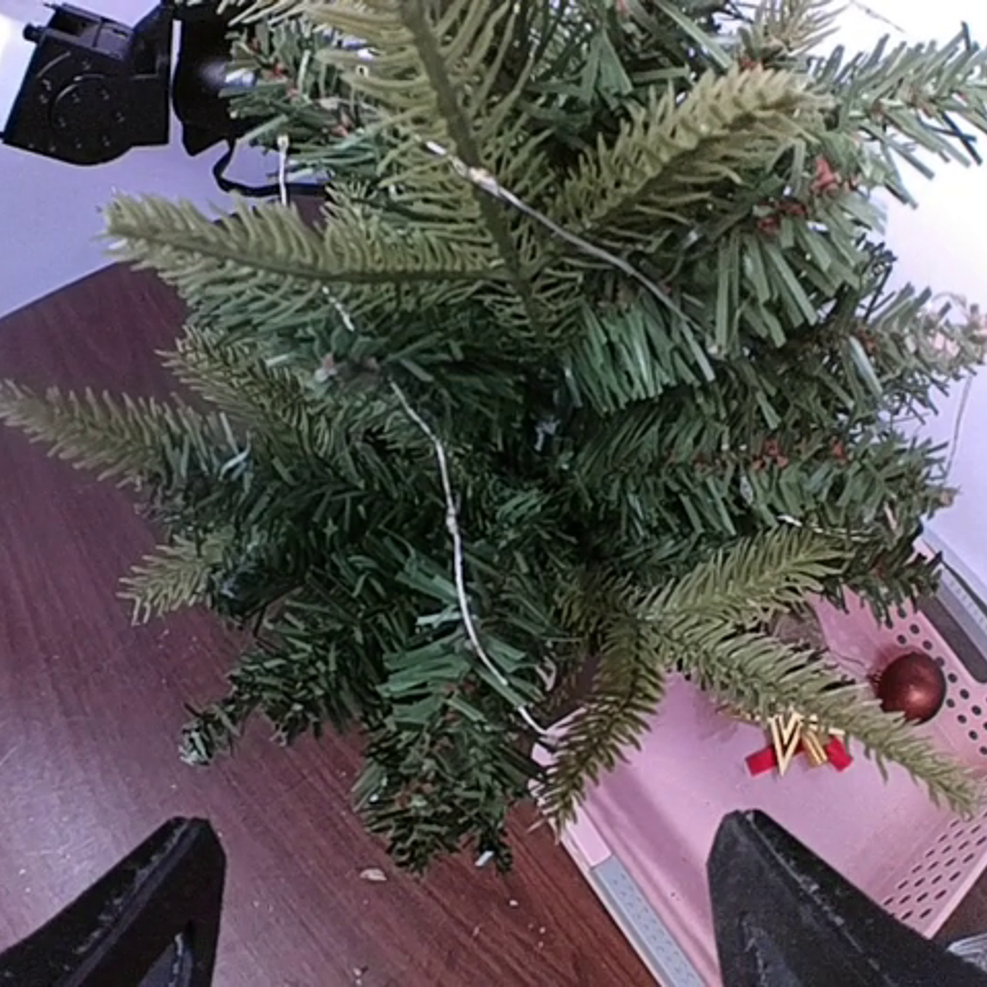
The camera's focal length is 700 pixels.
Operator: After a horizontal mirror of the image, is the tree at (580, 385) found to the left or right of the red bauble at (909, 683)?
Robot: right
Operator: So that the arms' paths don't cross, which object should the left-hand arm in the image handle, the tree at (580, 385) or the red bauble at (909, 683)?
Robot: the tree
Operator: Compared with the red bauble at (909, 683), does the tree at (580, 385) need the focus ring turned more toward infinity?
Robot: no
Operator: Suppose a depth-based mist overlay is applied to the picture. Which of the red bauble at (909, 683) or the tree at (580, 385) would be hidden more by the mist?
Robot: the red bauble
